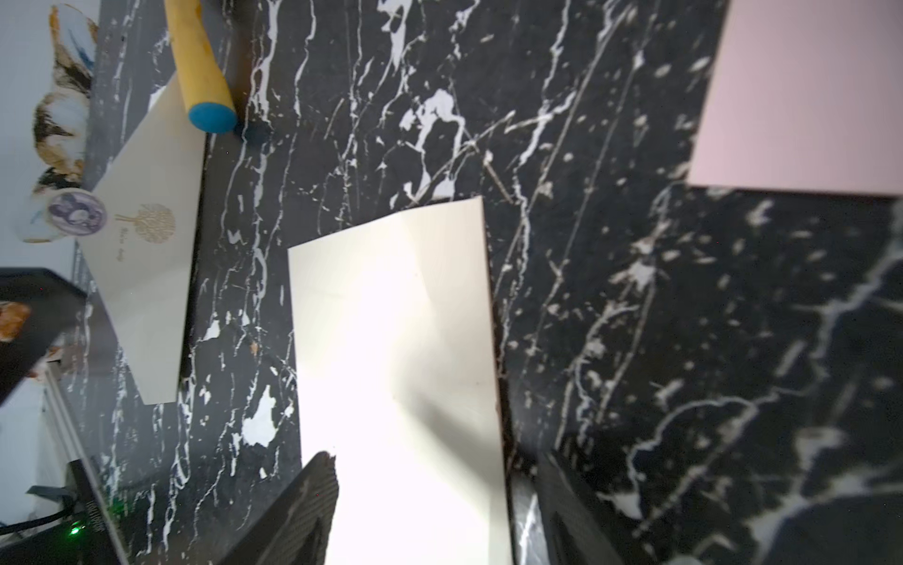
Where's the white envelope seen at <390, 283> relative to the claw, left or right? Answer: Left
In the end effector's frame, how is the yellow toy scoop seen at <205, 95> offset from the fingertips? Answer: 13.4 cm left, then 9.8 cm up, then 14.2 cm forward
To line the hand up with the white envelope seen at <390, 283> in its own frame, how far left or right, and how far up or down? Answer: 2.1 cm left, then 3.0 cm up
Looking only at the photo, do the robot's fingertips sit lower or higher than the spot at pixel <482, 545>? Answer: Higher
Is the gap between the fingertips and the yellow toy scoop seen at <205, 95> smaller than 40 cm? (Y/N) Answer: Y
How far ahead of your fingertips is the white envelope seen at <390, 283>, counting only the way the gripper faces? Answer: 5.5 cm
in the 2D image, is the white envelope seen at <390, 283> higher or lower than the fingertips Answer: Higher
